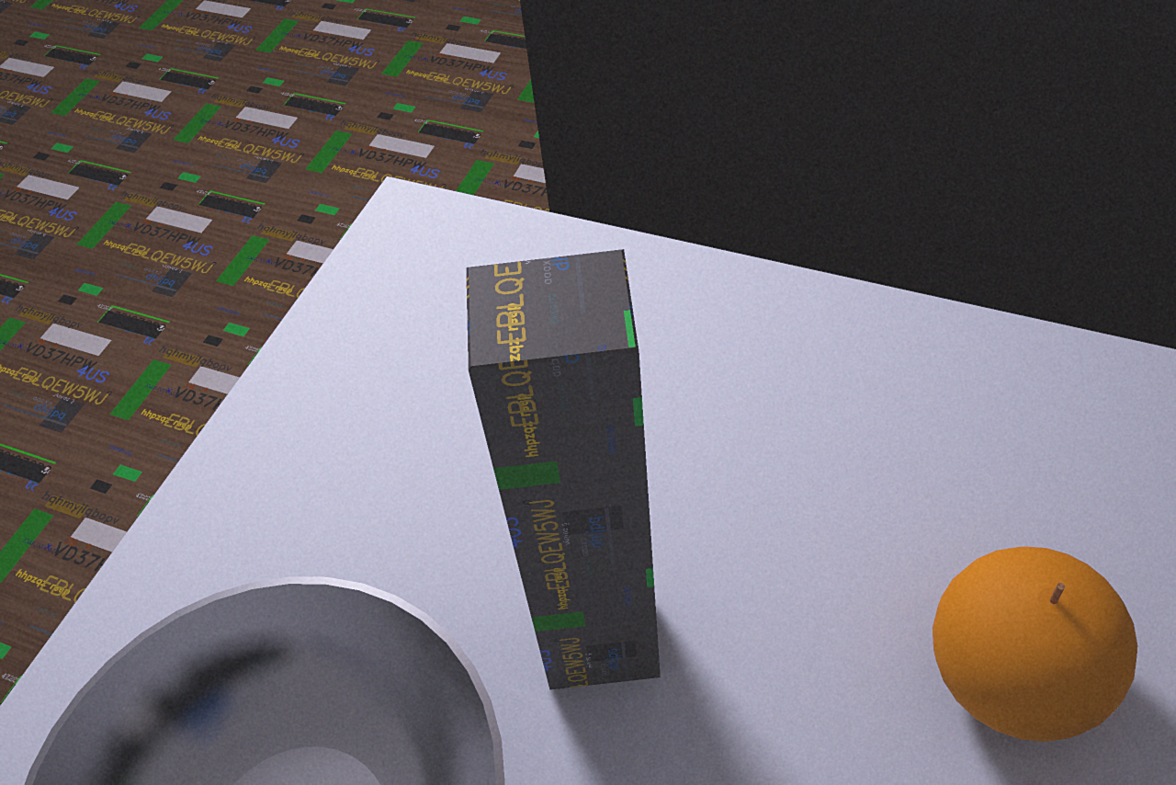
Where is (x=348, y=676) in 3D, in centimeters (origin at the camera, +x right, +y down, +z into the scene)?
(-9.2, 10.9, 43.2)

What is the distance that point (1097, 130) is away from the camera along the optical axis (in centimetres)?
68.2

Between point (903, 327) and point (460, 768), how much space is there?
0.963 feet

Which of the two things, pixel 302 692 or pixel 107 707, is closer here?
pixel 107 707

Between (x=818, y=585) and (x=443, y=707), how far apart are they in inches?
6.27

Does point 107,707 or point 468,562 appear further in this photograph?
point 468,562

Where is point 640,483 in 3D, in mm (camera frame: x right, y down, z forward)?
(16, 27, 331)

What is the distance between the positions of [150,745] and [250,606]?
0.061 m

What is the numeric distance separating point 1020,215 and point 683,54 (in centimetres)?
25.0

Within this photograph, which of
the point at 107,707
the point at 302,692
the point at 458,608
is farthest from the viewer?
the point at 458,608

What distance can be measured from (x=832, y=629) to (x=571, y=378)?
0.692ft

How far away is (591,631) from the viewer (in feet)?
1.324

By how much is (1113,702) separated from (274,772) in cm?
30.2

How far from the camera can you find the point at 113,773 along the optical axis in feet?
1.332

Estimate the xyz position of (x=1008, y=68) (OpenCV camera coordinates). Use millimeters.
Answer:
(252, -194, 673)

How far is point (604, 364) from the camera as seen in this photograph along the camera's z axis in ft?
0.943

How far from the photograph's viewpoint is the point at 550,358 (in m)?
0.285

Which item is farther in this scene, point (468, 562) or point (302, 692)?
point (468, 562)

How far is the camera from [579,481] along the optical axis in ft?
1.076

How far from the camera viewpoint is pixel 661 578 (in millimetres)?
467

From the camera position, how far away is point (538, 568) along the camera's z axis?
0.366 meters

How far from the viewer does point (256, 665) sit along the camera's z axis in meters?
0.433

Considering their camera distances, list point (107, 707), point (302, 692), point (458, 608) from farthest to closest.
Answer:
point (458, 608)
point (302, 692)
point (107, 707)
